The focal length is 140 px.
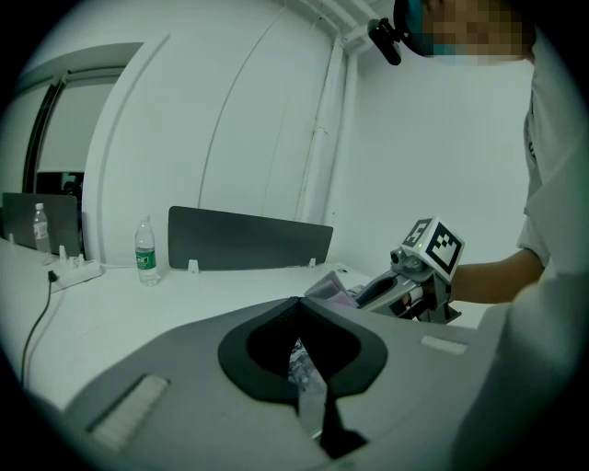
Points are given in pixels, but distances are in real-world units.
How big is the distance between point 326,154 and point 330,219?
43.4 centimetres

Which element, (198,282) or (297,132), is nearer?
(198,282)

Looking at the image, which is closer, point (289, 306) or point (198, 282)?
point (289, 306)

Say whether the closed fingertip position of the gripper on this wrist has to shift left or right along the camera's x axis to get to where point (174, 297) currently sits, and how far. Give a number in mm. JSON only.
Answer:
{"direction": "left", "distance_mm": 374}

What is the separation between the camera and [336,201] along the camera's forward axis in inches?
33.28

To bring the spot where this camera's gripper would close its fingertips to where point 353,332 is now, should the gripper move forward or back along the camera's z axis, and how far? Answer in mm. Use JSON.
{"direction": "back", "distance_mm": 54}

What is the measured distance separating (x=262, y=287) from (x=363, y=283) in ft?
1.766

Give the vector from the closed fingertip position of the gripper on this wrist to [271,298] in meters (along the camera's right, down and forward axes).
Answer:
(-0.096, 0.177, 0.340)

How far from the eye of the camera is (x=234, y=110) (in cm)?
48.5

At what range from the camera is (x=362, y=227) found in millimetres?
902

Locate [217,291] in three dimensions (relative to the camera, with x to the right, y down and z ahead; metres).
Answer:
(-0.266, 0.200, 0.411)

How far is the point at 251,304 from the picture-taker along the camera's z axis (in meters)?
0.398

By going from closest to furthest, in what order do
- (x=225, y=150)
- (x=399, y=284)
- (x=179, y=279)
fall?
(x=399, y=284) → (x=179, y=279) → (x=225, y=150)

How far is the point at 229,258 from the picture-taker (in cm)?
53.8

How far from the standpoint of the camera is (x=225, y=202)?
1.925ft

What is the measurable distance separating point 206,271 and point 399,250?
0.635 metres

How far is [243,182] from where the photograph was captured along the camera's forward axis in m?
0.609

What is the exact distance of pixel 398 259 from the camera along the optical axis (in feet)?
0.624

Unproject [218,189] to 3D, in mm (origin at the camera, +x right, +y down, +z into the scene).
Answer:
(-347, -189, 557)

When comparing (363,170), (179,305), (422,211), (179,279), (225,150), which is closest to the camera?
(179,305)

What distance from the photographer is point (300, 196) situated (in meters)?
0.784

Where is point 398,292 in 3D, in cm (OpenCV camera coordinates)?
(13.2, 7.9, 14.8)

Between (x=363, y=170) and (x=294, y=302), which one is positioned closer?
(x=294, y=302)

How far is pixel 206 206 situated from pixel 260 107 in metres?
0.558

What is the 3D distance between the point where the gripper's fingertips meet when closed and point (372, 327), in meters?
0.061

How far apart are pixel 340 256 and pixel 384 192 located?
53.8cm

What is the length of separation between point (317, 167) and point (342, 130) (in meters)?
0.416
